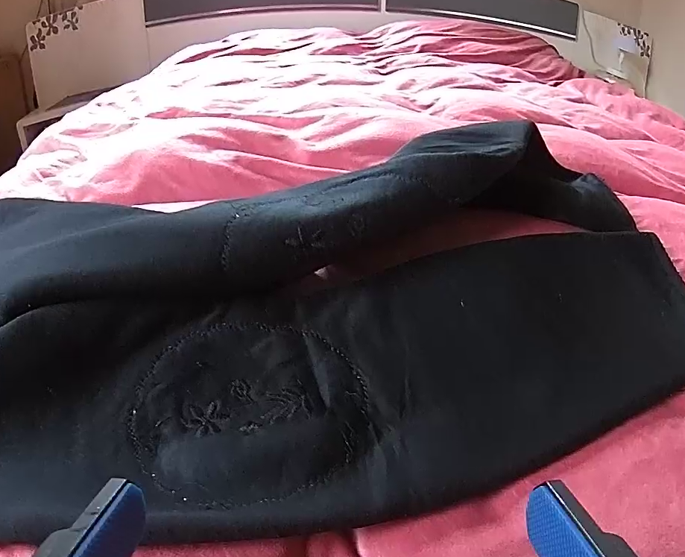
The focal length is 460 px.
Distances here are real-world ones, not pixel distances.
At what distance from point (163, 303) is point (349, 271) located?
0.438ft

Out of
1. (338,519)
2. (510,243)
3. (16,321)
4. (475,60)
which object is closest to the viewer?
(338,519)

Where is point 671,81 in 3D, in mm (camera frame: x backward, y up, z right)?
(-1761, 1094, 1675)

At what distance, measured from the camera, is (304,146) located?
19.26 inches

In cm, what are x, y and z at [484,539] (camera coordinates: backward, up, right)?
(-19.3, -12.7, 7.2)

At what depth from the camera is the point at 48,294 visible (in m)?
0.26

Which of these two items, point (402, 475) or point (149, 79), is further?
point (149, 79)

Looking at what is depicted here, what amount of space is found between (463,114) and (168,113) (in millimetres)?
449

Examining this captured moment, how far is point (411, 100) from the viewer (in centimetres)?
76.0

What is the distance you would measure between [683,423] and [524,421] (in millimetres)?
121

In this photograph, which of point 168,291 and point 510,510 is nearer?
point 510,510

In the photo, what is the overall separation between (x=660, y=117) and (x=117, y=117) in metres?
1.21

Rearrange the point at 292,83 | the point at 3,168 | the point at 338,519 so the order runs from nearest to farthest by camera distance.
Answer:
the point at 338,519
the point at 292,83
the point at 3,168

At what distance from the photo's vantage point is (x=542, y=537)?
3.83 inches

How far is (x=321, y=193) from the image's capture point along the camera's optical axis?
31.1 cm

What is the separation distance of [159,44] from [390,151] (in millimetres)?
1577

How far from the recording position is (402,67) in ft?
3.61

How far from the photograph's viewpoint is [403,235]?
1.011 ft

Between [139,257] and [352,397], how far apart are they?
16.1 centimetres

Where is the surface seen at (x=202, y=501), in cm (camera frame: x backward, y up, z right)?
(-20.3, -11.0, -7.1)

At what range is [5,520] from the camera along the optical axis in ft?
0.56

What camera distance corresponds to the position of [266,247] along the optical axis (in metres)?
0.28
